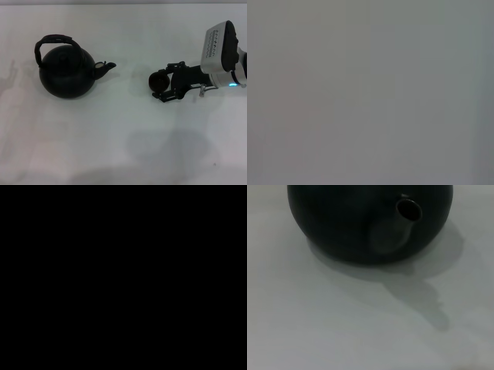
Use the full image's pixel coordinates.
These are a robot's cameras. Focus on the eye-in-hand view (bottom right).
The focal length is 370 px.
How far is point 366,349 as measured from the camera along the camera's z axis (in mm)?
239

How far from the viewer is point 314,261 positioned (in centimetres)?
30.3

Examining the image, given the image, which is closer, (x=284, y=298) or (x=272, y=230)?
(x=284, y=298)

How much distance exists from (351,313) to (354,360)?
0.04 metres

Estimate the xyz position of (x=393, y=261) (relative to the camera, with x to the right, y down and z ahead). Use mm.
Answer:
(18, -13, 290)

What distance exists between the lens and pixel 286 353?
0.23m

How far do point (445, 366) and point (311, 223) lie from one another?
0.448 feet

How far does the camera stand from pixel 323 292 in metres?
0.28

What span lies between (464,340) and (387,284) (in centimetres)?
7.3

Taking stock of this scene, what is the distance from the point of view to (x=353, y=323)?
0.836 feet

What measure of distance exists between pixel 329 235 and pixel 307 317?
60mm

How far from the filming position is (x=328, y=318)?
0.844 feet

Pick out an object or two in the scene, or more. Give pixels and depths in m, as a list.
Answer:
- teapot (359, 198): 0.244 m

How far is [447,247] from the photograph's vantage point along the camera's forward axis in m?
0.33

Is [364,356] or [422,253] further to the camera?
[422,253]

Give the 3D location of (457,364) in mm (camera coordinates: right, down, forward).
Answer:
(55, 56, 233)

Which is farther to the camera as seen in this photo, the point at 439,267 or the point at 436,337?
the point at 439,267

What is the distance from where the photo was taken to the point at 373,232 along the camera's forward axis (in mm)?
242
